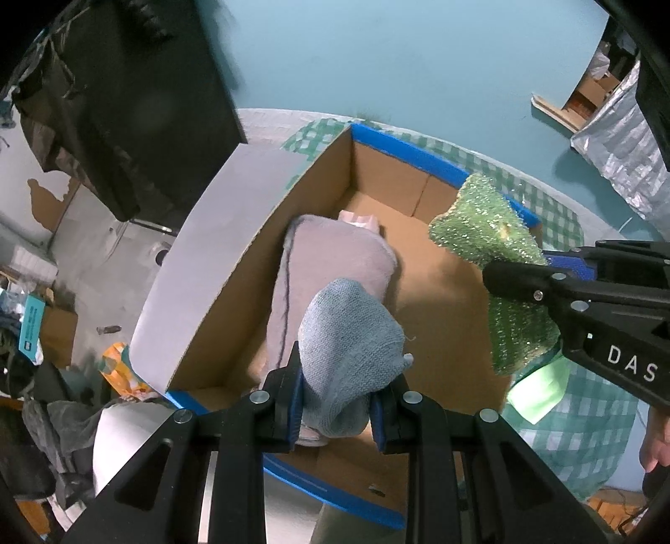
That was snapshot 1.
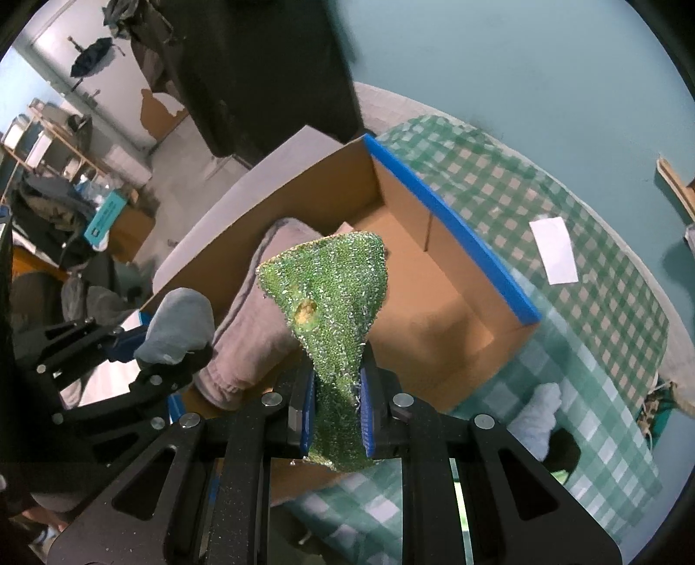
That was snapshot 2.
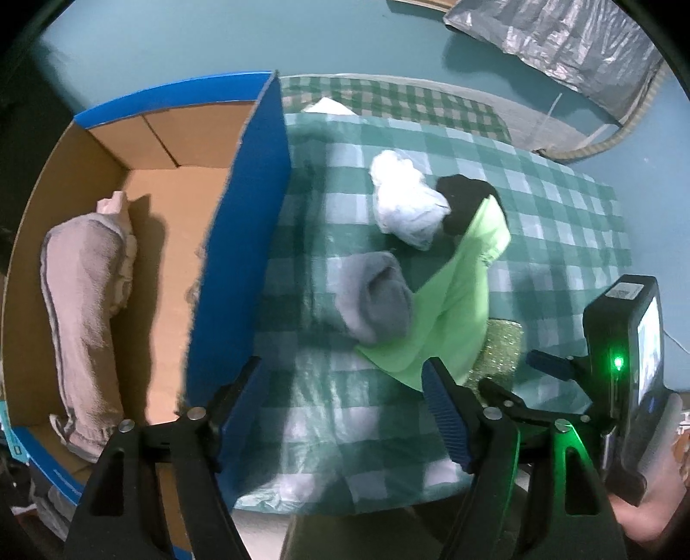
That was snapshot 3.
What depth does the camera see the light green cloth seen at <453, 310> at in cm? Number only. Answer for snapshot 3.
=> 19.7
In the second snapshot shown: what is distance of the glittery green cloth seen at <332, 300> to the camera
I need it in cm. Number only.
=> 10.3
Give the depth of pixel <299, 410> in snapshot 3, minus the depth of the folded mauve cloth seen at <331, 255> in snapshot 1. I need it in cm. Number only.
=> -4.0
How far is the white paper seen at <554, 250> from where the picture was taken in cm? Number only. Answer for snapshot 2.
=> 52.9
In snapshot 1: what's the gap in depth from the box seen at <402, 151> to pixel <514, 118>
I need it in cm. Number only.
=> 28.7
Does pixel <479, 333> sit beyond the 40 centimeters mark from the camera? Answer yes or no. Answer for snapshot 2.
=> no
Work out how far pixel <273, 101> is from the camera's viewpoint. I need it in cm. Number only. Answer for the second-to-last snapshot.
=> 68.9
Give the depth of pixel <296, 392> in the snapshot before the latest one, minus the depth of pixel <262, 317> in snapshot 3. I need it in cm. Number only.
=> -11.7
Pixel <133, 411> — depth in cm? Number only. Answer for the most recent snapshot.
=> 16.9
